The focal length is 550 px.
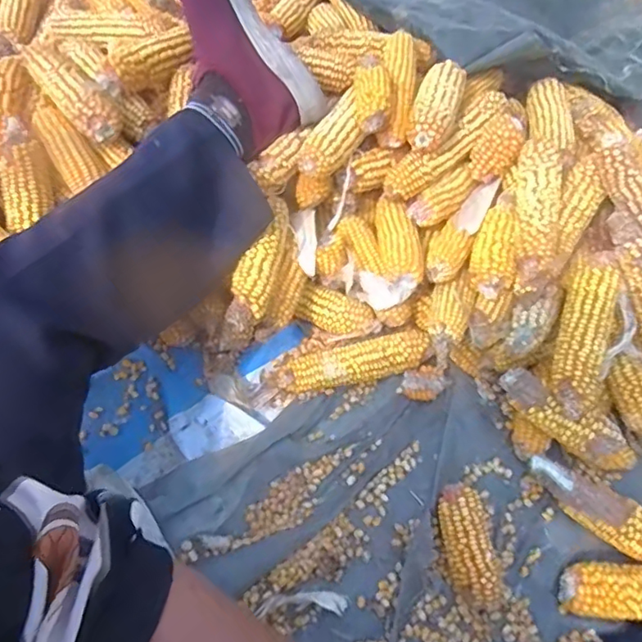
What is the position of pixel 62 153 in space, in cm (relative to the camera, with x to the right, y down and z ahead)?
(-28.7, -18.6, 60.7)

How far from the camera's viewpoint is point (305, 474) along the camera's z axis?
61.3 cm

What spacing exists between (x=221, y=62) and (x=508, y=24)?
15.23 inches

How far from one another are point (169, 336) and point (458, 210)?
0.38 meters

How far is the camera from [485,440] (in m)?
0.63

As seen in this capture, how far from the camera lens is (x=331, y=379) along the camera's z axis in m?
0.64

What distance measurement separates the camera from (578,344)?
0.55 meters

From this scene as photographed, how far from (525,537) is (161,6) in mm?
802

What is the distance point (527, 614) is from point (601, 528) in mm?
117

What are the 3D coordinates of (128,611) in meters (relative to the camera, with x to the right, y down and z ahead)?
(-0.088, 0.133, 0.251)

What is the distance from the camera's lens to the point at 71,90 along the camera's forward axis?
0.59 m

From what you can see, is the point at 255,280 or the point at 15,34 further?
the point at 15,34

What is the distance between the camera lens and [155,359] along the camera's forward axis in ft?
2.16

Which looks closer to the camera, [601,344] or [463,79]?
[601,344]

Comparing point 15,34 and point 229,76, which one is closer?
point 229,76

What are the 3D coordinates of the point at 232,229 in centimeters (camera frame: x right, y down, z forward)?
(-8.8, -9.1, 54.6)

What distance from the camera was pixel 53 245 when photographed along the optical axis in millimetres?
457

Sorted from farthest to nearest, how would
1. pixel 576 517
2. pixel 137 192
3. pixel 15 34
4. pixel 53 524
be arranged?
pixel 15 34, pixel 576 517, pixel 137 192, pixel 53 524

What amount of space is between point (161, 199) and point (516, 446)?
461 millimetres

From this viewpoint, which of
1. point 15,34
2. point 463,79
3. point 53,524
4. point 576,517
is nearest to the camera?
point 53,524

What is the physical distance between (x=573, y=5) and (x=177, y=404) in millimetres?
852

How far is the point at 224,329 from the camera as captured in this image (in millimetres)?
630

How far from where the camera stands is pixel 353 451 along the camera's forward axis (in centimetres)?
63.3
